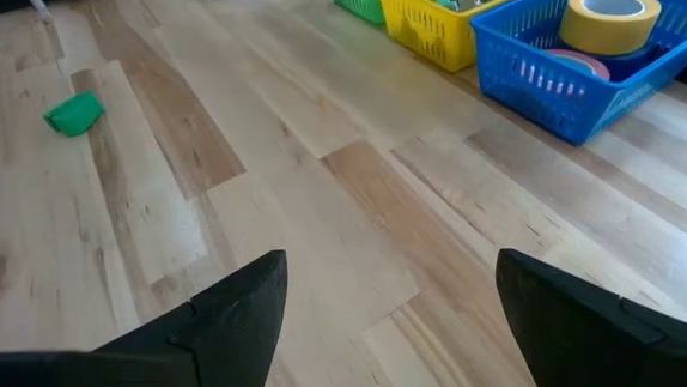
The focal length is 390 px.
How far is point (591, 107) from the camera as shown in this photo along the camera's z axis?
0.728 ft

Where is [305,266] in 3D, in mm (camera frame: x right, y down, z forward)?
(-20, 40, 211)

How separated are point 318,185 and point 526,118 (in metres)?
0.16

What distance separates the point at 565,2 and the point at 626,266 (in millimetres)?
231

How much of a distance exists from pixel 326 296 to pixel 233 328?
0.13 metres

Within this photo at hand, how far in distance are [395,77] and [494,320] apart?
220 mm

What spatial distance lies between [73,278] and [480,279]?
0.22m

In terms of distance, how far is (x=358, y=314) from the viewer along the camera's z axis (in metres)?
0.19

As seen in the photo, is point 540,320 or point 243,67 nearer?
point 540,320

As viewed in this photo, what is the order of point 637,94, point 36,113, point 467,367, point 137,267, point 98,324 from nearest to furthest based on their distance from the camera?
point 467,367 < point 98,324 < point 137,267 < point 637,94 < point 36,113

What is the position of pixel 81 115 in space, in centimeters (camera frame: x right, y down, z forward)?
(-20.4, -6.1, 31.0)

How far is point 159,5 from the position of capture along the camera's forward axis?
1.571 ft

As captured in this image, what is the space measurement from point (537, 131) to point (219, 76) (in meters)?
0.27

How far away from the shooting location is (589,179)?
23.3 centimetres

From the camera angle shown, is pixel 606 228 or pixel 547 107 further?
pixel 547 107

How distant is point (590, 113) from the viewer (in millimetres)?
226

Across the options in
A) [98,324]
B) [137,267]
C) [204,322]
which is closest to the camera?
[204,322]

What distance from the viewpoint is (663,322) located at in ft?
0.20

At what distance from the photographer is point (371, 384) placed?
0.17 meters

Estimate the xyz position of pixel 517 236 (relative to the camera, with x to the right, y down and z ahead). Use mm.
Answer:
(97, 24, 210)

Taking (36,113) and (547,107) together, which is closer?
(547,107)

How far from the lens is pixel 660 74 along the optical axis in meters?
0.24

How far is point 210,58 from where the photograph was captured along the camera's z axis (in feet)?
1.25
